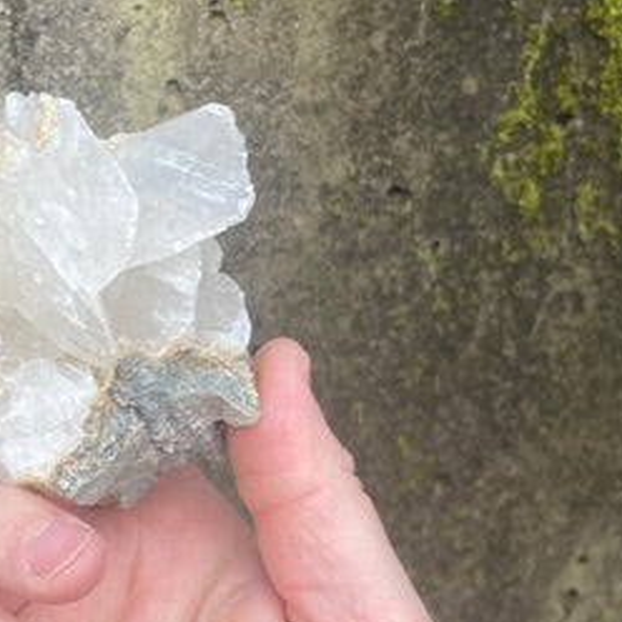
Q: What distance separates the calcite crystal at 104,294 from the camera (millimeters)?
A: 362 mm
